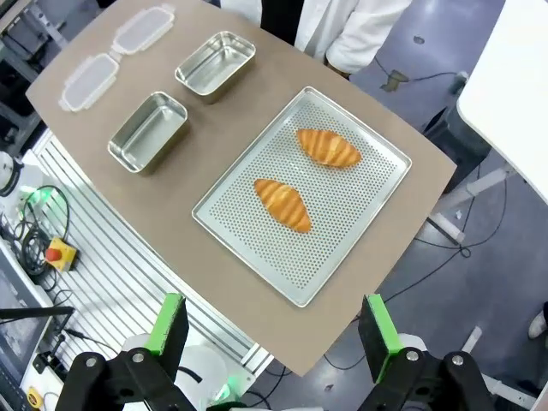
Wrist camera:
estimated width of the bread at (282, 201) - 6.7cm
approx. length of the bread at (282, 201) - 14.4cm
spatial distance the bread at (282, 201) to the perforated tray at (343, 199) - 13.9cm
